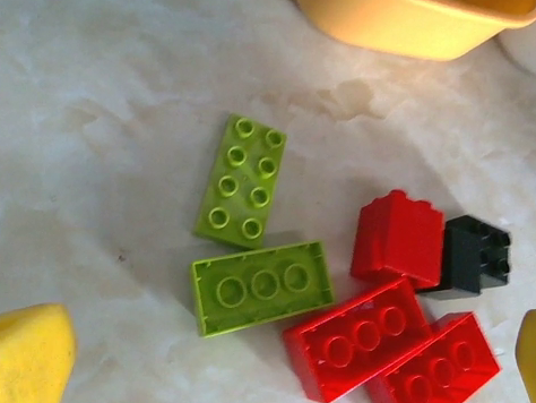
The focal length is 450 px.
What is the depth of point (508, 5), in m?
0.294
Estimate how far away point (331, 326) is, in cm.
19.8
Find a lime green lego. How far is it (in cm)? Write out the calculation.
Location: (252, 288)
Endpoints: (195, 300), (328, 275)
Apparent size = sqrt((328 - 195)^2 + (300 - 275)^2) = 135 px
Actual size: about 6.2 cm
Depth = focal length * actual size / apparent size = 450 * 6.2 / 135 = 20.7 cm
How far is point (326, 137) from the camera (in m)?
0.254
